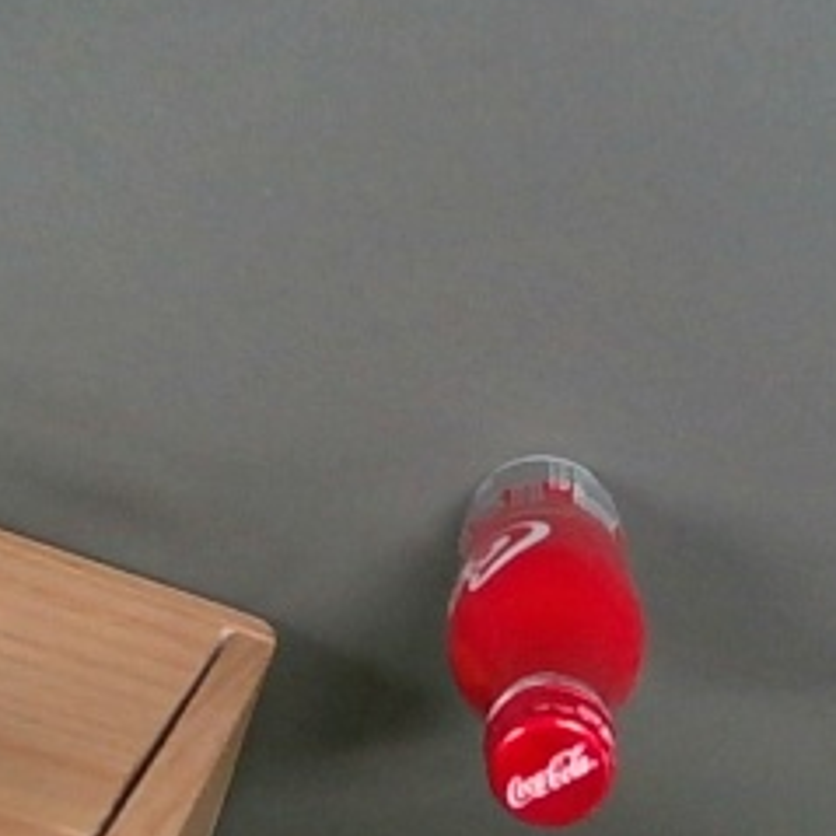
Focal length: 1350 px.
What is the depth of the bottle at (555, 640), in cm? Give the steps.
True size ~ 4.8 cm
Opposite edges: (449, 640), (641, 640)
Apparent size = 641 - 449 = 192 px
Depth = focal length * true size / apparent size = 1350 * 4.8 / 192 = 33.8 cm
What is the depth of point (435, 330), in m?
0.437
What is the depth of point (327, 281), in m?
0.431
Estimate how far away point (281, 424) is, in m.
0.445
